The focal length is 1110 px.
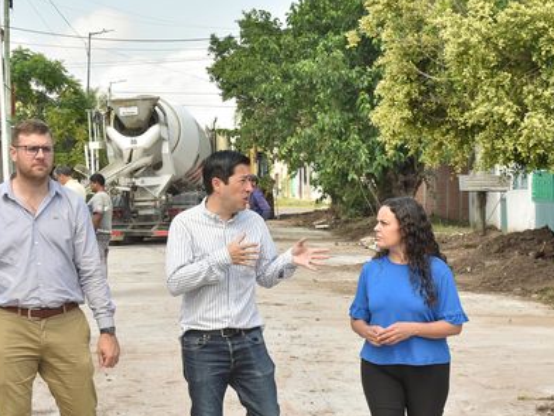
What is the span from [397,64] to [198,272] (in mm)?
16002

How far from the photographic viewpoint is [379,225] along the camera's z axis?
16.9 ft

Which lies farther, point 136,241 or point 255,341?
point 136,241

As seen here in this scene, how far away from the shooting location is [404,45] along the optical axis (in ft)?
67.7

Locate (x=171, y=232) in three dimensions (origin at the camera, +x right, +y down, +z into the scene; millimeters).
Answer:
(-501, 117, 5290)

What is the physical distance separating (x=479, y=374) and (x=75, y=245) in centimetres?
531

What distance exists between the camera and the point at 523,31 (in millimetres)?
16361

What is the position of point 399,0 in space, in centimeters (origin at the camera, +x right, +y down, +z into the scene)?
(259, -441, 2428)

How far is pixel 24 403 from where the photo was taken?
498 centimetres

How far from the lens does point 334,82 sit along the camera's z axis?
29.1 metres

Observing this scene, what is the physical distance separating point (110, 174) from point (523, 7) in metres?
14.0

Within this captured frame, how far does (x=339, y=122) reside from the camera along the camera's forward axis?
2894 cm

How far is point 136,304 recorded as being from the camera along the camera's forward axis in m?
15.0

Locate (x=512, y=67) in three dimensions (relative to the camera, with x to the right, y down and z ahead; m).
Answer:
(3.51, -2.10, 17.11)

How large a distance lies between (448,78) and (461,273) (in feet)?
11.0

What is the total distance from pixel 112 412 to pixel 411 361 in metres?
3.49

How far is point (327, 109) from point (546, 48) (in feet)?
44.5

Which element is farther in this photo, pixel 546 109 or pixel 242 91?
pixel 242 91

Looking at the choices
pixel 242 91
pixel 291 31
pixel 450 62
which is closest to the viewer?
pixel 450 62

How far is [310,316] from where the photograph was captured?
13895mm

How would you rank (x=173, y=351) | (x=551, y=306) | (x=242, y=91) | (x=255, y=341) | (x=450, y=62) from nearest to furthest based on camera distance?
(x=255, y=341) < (x=173, y=351) < (x=551, y=306) < (x=450, y=62) < (x=242, y=91)

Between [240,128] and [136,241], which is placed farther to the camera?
[240,128]

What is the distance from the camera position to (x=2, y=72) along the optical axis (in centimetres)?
3252
